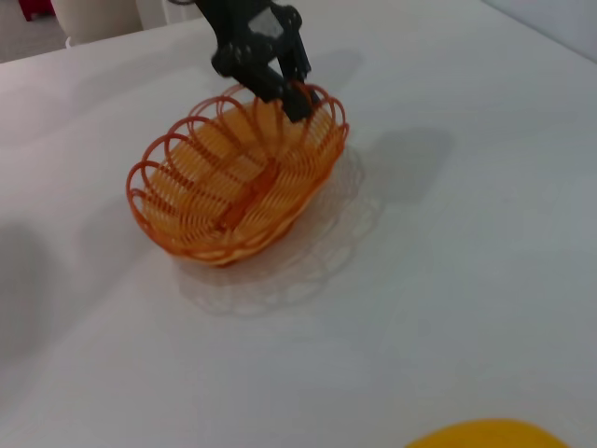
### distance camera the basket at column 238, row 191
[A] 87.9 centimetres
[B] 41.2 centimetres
B

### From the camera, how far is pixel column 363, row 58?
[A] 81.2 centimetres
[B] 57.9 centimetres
B

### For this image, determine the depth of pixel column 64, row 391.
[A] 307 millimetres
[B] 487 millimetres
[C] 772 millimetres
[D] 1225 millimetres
A

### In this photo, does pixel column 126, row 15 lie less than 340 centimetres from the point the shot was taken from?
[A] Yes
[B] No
A

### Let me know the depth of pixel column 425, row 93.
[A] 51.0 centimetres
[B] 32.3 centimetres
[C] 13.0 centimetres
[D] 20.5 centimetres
A

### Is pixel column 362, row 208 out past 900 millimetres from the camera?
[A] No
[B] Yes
A

